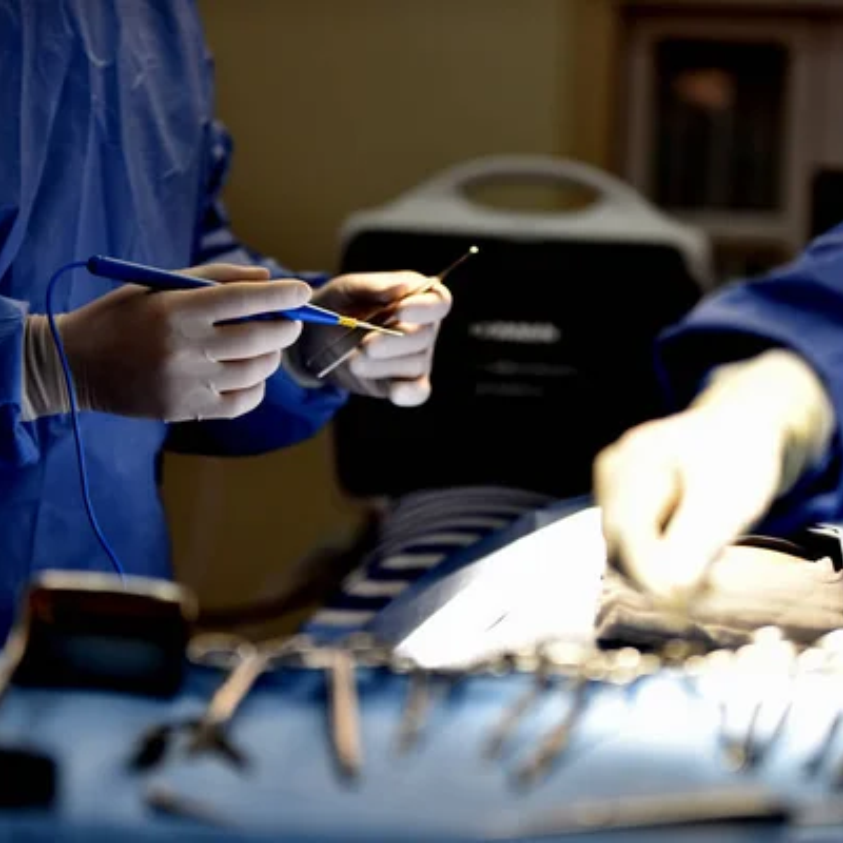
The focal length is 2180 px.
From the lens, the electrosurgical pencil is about 1.2 m away.
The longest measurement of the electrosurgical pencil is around 0.2 m.
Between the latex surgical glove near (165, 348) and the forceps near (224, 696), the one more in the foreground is the forceps.
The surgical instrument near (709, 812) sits 0.9 m from the camera.
